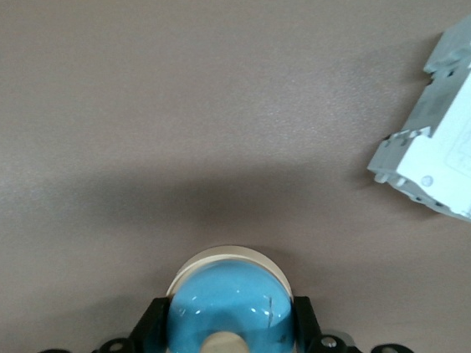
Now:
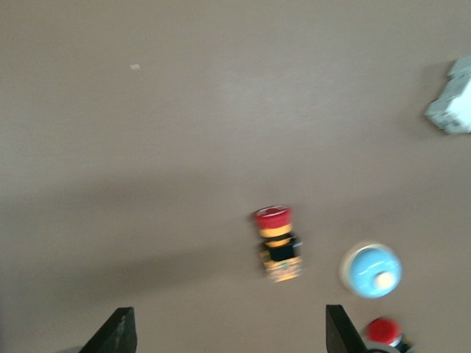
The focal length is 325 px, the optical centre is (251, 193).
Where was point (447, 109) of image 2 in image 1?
[400, 169]
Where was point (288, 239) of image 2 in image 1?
out of view
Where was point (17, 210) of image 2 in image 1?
out of view
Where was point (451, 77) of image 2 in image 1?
[433, 75]
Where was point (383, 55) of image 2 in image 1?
[242, 37]
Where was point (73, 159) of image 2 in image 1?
out of view
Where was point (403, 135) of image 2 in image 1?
[312, 222]
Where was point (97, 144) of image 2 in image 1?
out of view
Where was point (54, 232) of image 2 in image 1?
out of view
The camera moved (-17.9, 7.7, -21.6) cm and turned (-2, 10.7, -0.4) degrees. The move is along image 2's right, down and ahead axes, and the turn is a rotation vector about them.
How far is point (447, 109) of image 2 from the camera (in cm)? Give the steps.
Same point in image 1: (400, 169)
Lens distortion: small
Without the rotation = (400, 169) rotated by (2, -10.7, 0.4) degrees = (332, 160)
Parallax in x = 332 − 447 = -115 px
Pixels from centre = 332 − 251 = 81 px
Depth = (focal length × move right − pixels from centre × move ahead) ÷ parallax = (325 × (-17.9) − 81 × (-21.6)) ÷ (-115) = (-5817.5 − (-1749.6)) ÷ (-115) = -4067.9 ÷ (-115) = 35.4 cm
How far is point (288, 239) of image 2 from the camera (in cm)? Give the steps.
Same point in image 1: out of view, so can't triangulate
Depth by eye ≈ 34.8 cm
